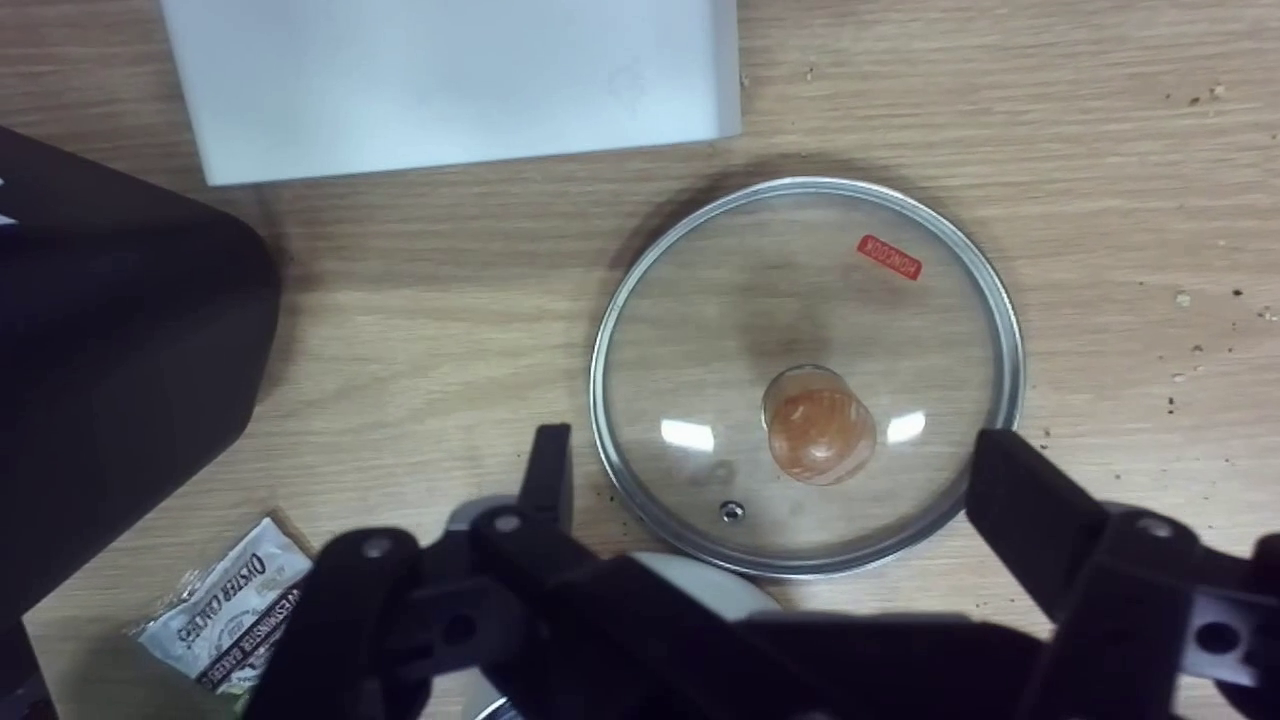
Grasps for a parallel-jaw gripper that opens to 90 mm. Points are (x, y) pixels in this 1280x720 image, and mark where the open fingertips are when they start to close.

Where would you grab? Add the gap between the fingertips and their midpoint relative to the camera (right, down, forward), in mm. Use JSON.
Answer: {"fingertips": [[740, 449], [886, 382]], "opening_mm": 57, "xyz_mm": [62, 19, 266]}

